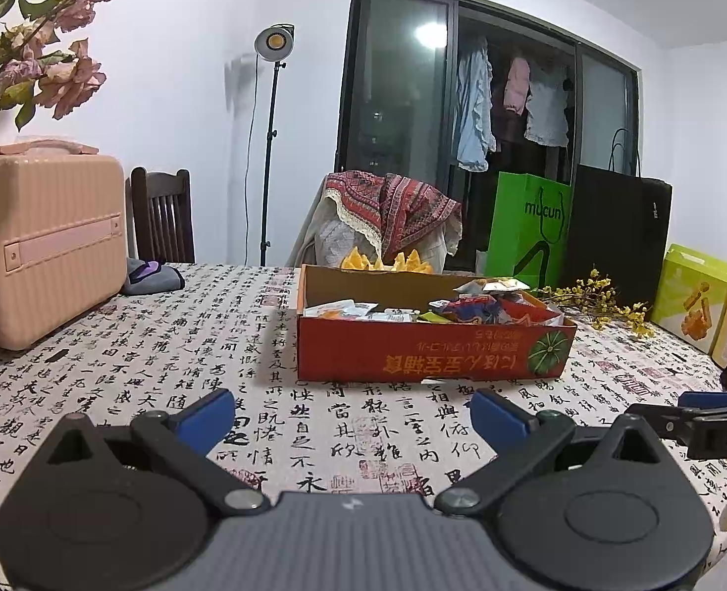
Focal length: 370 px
1. Pixel [602, 187] or the shallow red cardboard box at [431, 354]: which one is farther away from the camera?
The more distant is pixel [602, 187].
2. what is distance of the pink case at [45, 243] to the camera
It's roughly 0.33 m from the lens.
3. Looking at this photo, what's the depth of pixel [465, 85]?
About 2.52 m.
4. Depth to pixel [462, 45], please.
The camera is 2.39 m from pixel [462, 45].
5. Q: distance between the pink case at [45, 243] and the shallow red cardboard box at [431, 354]?
My estimate is 0.48 m.
